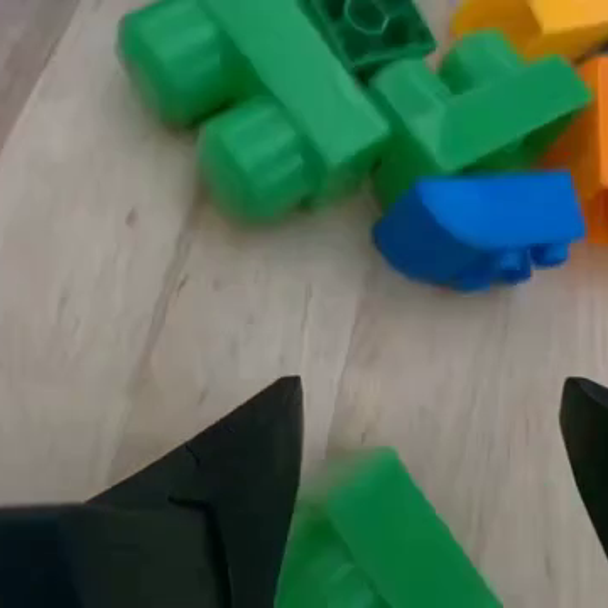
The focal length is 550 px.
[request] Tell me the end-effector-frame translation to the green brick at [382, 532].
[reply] It needs 0.4 inches to the left, 1.1 inches down and 0.2 inches back.
